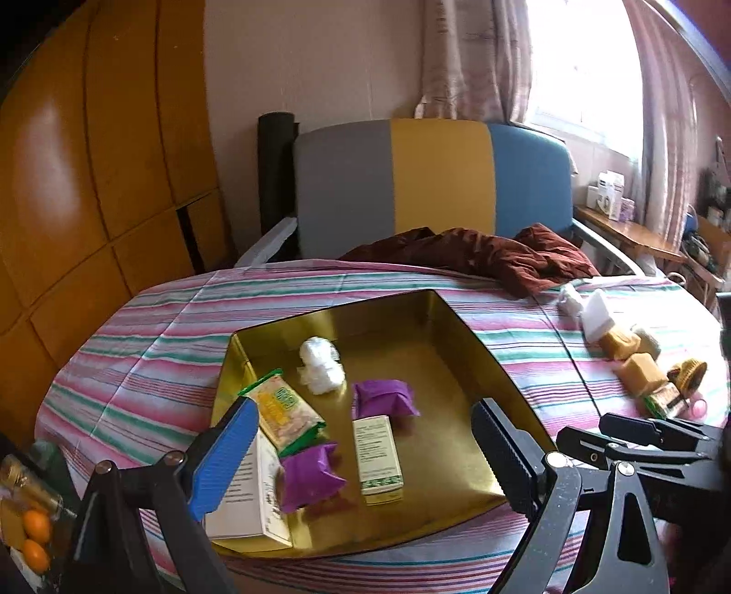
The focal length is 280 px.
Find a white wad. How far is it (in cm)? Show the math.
Pixel: (320, 366)
Edge pixels: (311, 337), (327, 393)
Span in the image = sqrt((327 - 311)**2 + (393 - 337)**2) = 58 px
Real span ~ 6.6 cm
Distance from the camera = focal length * real span / span in the image = 280 * 6.6 / 58 = 31.9 cm
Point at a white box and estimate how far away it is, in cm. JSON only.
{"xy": [242, 498], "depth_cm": 16.2}
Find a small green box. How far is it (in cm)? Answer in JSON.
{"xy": [377, 457], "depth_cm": 20.6}
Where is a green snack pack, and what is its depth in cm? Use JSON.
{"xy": [286, 414], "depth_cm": 26.7}
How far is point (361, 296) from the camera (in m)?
0.481
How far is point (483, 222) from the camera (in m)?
0.960
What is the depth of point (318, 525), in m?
0.192
